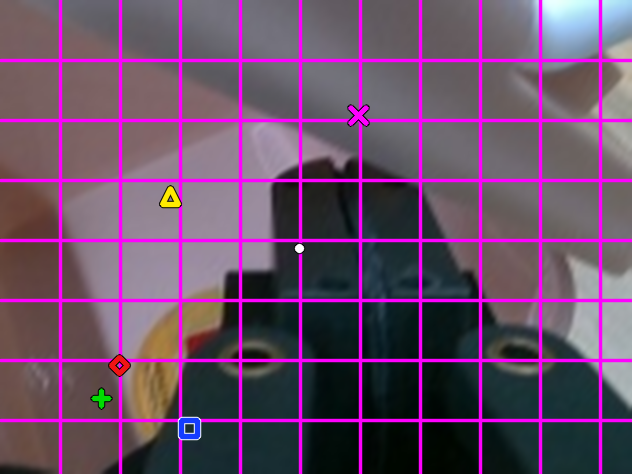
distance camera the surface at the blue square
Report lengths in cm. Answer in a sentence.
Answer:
I'd say 6 cm.
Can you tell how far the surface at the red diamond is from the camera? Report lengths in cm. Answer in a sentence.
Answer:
It's about 31 cm away.
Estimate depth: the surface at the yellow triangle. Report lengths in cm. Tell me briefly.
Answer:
Approximately 35 cm.
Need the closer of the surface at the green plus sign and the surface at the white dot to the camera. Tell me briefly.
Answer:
Going with the surface at the white dot.
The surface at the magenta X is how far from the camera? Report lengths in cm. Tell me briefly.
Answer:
About 8 cm from the camera.
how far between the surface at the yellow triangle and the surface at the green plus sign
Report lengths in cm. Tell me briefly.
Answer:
Roughly 9 cm in a straight line.
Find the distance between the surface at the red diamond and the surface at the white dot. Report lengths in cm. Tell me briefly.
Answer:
Somewhere around 24 cm.
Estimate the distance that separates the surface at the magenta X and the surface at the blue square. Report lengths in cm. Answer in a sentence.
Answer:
That's roughly 4 cm.
